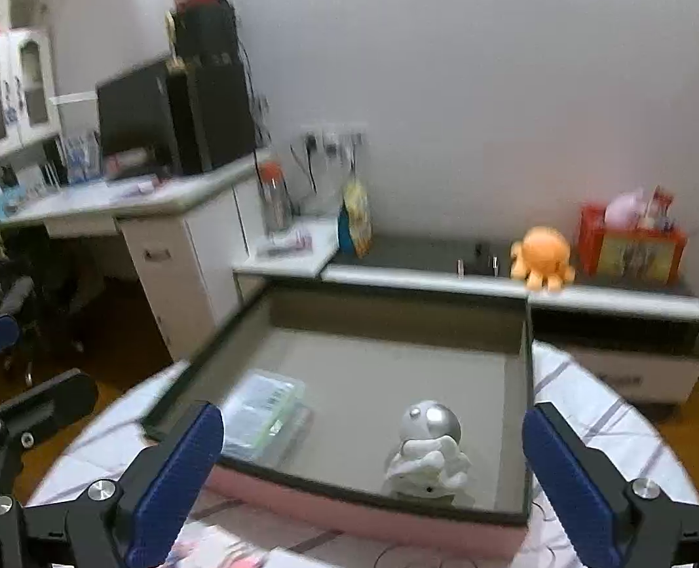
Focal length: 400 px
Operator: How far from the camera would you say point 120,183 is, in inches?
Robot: ~56.7in.
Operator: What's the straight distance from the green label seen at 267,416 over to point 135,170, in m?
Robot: ~1.604m.
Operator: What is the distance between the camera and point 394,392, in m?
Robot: ~0.348m.
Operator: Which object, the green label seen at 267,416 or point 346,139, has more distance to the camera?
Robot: Point 346,139.
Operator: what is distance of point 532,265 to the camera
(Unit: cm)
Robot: ~103.2cm.
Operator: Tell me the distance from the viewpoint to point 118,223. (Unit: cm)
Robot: ~113.5cm.
